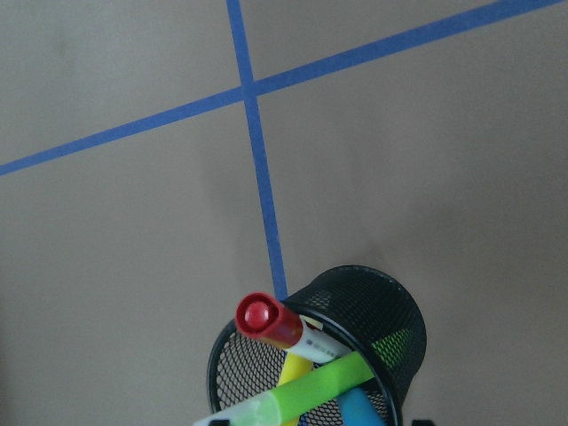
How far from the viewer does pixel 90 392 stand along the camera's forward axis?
0.38 metres

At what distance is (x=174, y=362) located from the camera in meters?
0.33

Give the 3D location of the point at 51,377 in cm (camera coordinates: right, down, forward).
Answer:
(-22.9, 16.4, 40.3)

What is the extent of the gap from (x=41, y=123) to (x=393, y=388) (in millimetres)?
378

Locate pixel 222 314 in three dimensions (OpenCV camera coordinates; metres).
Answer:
(-0.046, 0.077, 0.304)

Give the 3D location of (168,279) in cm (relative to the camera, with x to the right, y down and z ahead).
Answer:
(-9.2, 5.4, 32.5)

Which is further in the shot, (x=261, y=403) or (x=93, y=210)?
(x=93, y=210)

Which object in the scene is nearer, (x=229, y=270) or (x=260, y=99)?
(x=260, y=99)

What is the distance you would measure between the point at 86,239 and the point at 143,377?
13.0 cm

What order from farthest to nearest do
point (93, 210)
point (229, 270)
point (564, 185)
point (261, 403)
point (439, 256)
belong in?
point (93, 210) > point (229, 270) > point (439, 256) > point (564, 185) > point (261, 403)

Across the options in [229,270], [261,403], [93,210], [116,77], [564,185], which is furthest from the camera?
[93,210]

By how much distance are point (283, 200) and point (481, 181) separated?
120 mm

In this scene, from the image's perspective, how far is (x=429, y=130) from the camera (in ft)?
0.75

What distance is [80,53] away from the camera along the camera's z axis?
0.35m

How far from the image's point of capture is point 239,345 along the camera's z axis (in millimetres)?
202

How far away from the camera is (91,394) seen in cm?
37.8

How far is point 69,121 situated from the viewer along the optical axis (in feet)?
1.19

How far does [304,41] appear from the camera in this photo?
0.847 ft

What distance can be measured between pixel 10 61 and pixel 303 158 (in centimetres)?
32.2

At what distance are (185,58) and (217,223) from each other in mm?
124

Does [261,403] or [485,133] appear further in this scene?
[485,133]

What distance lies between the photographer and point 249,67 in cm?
27.7

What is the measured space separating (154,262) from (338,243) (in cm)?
15.7
